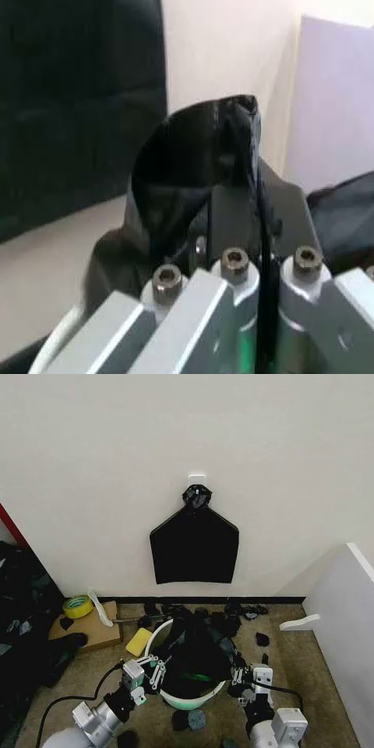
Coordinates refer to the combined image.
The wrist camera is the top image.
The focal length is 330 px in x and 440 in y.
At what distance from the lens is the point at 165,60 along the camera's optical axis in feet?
1.712

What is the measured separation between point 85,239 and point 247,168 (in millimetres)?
480

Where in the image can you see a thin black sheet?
[190, 163]

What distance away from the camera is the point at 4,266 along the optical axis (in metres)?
0.487

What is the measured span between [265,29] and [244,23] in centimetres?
6.9

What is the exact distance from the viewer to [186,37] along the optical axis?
1.847ft

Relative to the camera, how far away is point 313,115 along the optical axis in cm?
75.4

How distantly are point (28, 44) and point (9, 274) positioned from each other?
0.245m

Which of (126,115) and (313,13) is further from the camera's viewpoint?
(313,13)

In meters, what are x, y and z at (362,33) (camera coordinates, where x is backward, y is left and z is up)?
(-0.626, -0.349, 0.229)

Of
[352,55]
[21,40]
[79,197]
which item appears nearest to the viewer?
[21,40]

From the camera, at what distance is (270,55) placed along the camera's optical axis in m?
0.712

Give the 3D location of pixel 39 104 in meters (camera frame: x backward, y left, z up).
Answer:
(-0.422, 0.178, 0.076)

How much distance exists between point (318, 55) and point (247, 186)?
0.688m

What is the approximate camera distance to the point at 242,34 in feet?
2.103

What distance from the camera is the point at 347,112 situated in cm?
68.4

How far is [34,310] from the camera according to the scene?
0.543 meters

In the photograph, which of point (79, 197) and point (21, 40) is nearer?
point (21, 40)
